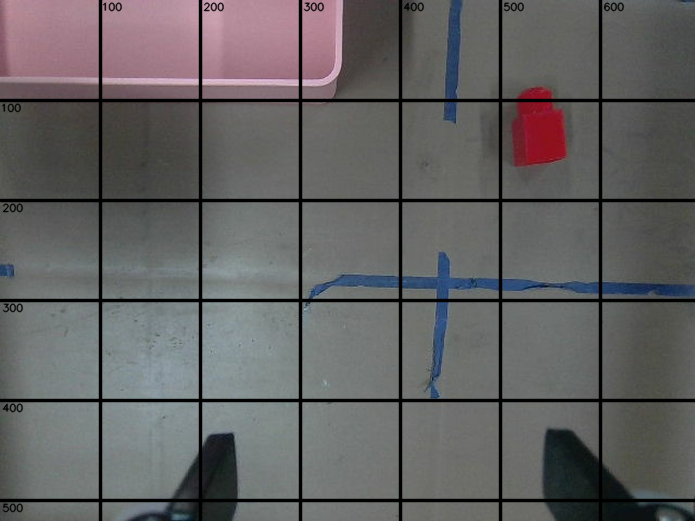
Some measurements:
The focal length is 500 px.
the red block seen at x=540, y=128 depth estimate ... 385 mm
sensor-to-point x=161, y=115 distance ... 420 mm
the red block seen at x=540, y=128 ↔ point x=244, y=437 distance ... 360 mm
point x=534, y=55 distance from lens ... 408 mm
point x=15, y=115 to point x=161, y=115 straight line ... 125 mm
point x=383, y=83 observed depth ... 413 mm
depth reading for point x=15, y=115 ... 421 mm
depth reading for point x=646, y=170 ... 416 mm
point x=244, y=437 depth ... 449 mm
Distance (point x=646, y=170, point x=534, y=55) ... 134 mm
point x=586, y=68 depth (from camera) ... 409 mm
